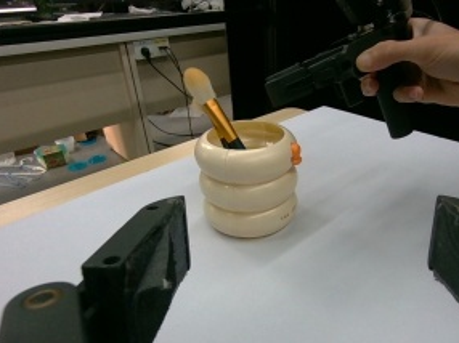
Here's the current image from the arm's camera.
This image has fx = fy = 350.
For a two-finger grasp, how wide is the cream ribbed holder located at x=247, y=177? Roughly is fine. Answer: ~10 cm
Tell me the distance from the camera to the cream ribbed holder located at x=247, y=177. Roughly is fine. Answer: ~32 cm
